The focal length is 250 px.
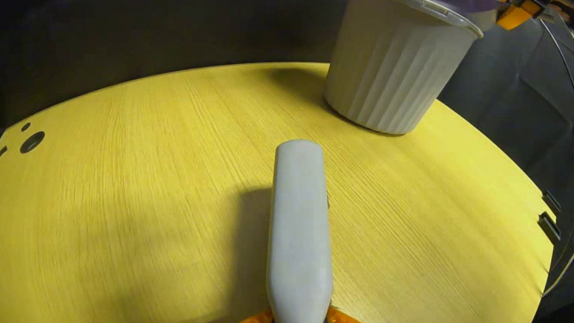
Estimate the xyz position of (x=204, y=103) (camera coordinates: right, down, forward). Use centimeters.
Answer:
(-12.1, -10.1, 33.8)

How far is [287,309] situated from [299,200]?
0.228 feet

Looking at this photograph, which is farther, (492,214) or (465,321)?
(492,214)

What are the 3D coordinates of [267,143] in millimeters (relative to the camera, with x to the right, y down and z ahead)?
(-23, -25, 293)

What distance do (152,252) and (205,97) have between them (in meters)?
0.269

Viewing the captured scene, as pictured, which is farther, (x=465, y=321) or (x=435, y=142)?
(x=435, y=142)

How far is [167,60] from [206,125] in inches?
8.11

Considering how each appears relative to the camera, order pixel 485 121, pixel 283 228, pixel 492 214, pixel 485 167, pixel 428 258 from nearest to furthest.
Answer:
pixel 283 228 < pixel 428 258 < pixel 492 214 < pixel 485 167 < pixel 485 121

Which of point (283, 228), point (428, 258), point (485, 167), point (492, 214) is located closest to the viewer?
point (283, 228)

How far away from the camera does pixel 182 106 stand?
0.324 m

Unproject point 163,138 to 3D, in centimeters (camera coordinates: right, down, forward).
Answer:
(-14.8, -3.7, 26.7)

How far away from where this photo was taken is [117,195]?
0.194 metres

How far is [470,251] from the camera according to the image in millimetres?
221

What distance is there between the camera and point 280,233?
126mm

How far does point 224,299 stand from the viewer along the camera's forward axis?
14.6cm

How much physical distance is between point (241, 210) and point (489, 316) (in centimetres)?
31.9

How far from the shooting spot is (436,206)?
27.0 centimetres

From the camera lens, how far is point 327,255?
120 mm

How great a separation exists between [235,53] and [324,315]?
48.6 cm

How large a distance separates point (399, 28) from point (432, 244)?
0.296 meters

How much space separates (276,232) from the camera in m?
0.128

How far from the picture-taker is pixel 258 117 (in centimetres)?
33.3

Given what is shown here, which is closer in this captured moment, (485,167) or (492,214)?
(492,214)
